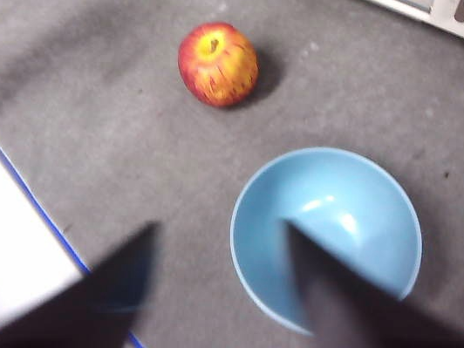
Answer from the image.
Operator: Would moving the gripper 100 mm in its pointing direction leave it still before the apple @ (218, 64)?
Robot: yes
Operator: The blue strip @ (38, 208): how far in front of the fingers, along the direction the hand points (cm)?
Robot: approx. 23.7 cm
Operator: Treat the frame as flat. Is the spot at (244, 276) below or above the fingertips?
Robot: below
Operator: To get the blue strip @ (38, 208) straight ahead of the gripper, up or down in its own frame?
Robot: down
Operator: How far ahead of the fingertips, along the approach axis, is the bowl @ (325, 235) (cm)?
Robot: approx. 15.5 cm
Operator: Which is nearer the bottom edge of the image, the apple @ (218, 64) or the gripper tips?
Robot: the gripper tips
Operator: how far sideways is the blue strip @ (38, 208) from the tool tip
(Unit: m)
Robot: left 0.179 m
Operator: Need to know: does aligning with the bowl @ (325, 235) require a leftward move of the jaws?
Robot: no
